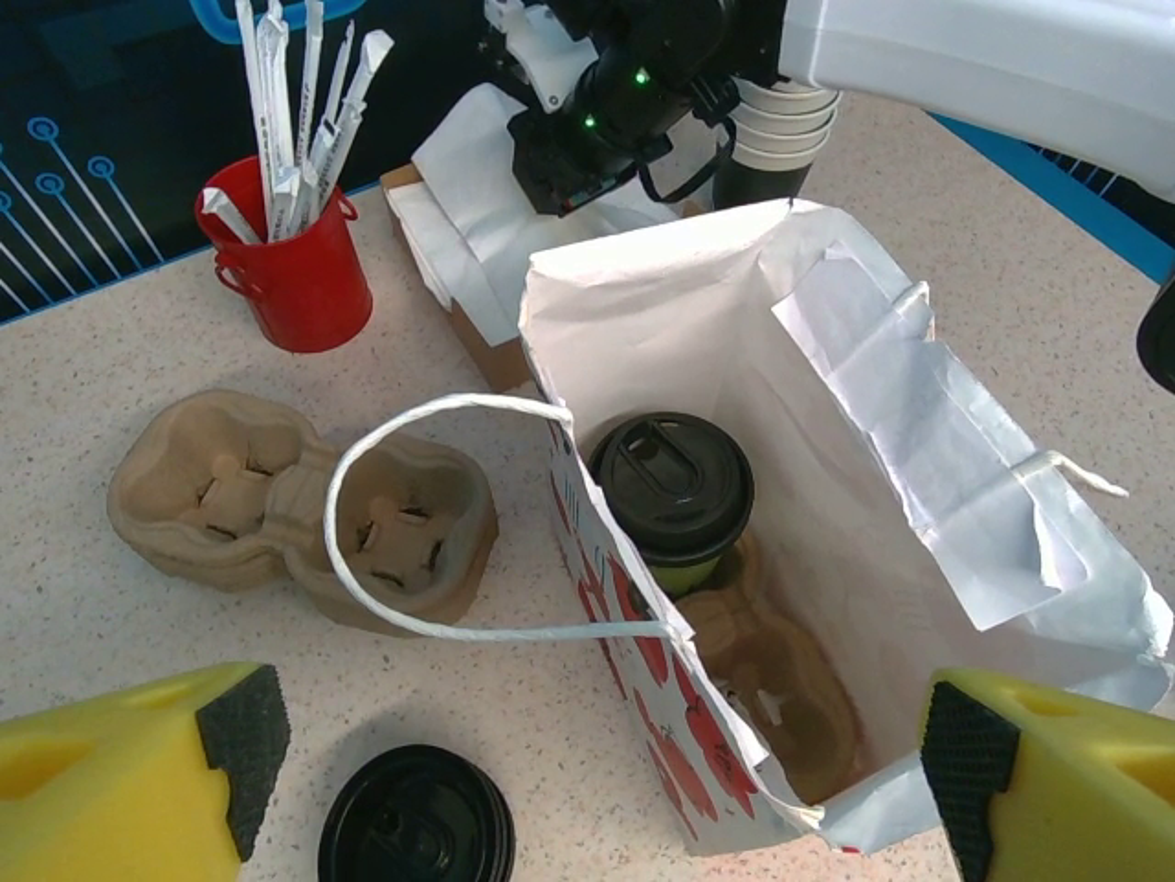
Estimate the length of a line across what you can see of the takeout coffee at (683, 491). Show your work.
Real size ≈ 8.4 cm
Edges: (633, 417), (725, 553)
Size in pixels = sqrt((725 - 633)^2 + (553 - 417)^2) = 164 px
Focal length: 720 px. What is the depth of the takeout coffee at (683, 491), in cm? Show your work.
Distance from the camera = focal length * real size / size in pixels = 720 * 8.4 / 164 = 36.9 cm
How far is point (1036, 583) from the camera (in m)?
0.226
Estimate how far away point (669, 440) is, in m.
0.376
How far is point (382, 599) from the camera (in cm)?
37.2
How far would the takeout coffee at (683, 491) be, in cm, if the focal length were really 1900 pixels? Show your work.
Distance from the camera = focal length * real size / size in pixels = 1900 * 8.4 / 164 = 97.3 cm
